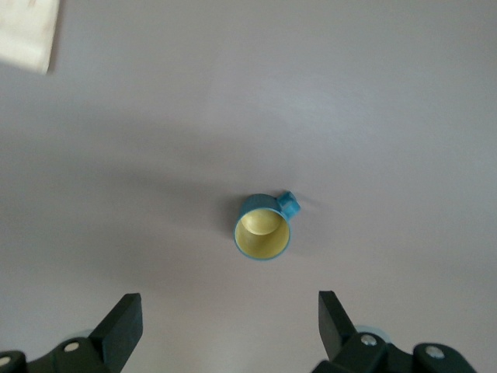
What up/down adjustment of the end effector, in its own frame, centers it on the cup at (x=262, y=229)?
down: 53 mm
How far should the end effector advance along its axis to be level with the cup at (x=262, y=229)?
348 mm
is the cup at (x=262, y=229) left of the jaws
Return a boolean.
false
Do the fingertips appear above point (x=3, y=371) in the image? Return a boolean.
true
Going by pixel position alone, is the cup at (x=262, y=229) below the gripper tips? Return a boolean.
false
